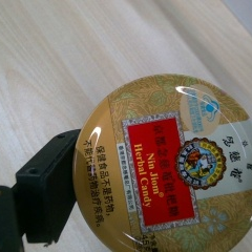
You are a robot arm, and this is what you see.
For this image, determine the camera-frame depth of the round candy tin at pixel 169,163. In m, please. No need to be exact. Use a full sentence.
The distance between the lens and the round candy tin at pixel 169,163 is 0.07 m.
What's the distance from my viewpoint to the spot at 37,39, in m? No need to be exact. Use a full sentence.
From where the picture was taken, the spot at 37,39 is about 0.18 m away.
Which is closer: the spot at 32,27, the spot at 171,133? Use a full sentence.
The spot at 32,27 and the spot at 171,133 differ in depth, and the closer of them is the spot at 171,133.
